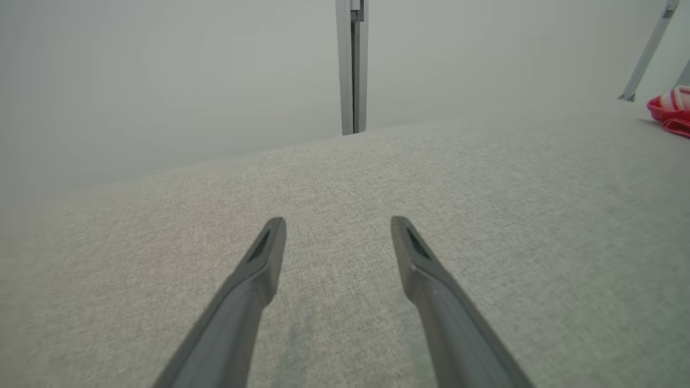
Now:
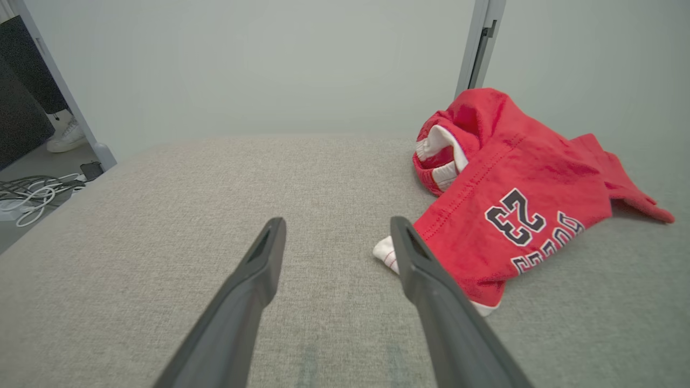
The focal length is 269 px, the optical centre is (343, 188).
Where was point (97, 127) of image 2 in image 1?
out of view
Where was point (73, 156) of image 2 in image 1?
out of view
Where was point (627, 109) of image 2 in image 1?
[508, 79]
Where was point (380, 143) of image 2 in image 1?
[231, 177]
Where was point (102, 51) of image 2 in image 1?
out of view
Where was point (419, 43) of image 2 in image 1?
[282, 35]
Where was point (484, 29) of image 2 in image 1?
[353, 11]
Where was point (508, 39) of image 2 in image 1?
[382, 21]
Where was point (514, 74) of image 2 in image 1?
[397, 59]
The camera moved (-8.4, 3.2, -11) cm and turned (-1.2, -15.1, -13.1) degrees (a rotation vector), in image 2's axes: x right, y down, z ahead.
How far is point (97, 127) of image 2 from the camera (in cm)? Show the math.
Match in image 1: out of view, so can't triangulate
Depth by eye ≈ 67.6 cm
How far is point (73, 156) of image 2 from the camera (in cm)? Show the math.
Match in image 1: out of view, so can't triangulate
Depth by eye ≈ 125.3 cm
